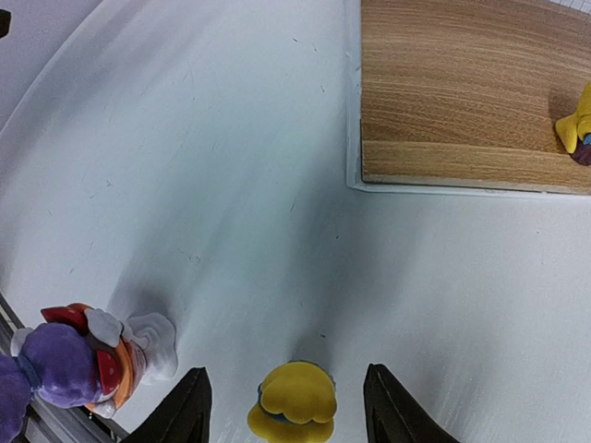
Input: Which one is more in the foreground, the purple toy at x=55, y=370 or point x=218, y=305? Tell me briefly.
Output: The purple toy at x=55, y=370 is nearer the lens.
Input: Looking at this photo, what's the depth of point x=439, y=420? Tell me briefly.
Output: Around 11.5 cm.
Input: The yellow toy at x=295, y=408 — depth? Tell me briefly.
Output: Roughly 8.4 cm.
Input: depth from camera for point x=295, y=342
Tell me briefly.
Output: Close to 14.0 cm.
